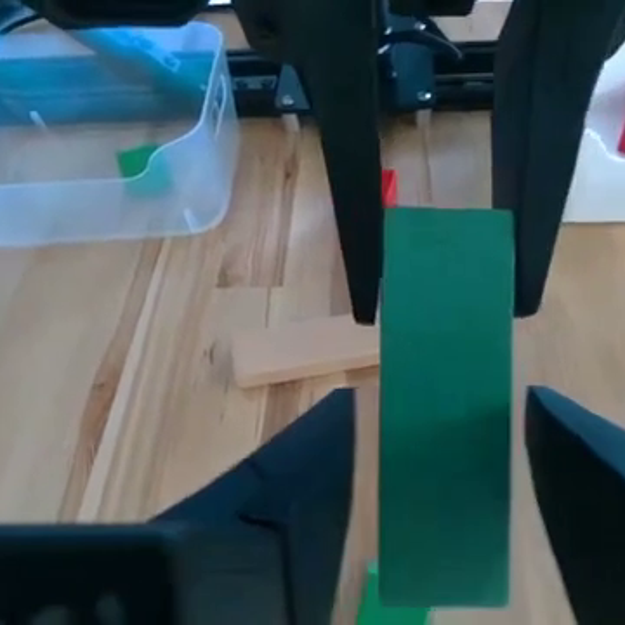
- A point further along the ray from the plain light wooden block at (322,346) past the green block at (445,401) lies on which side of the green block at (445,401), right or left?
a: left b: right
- b
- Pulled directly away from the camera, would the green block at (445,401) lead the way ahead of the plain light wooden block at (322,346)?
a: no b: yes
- a
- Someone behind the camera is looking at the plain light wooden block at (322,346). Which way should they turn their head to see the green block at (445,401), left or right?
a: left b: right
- b
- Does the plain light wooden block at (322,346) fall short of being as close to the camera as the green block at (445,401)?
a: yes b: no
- a
